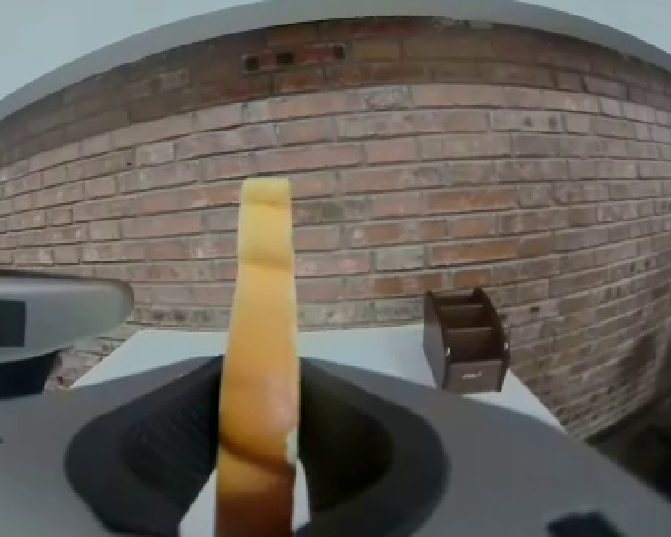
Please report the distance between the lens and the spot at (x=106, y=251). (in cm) 54.8 cm.
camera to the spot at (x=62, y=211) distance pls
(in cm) 50.5 cm.
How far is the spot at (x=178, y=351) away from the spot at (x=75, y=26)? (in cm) 77.2 cm.
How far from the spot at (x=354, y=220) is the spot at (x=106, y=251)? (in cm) 62.8 cm.
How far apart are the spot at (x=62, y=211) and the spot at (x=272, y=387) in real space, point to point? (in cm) 84.8 cm.
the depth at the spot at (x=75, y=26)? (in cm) 26.8 cm.
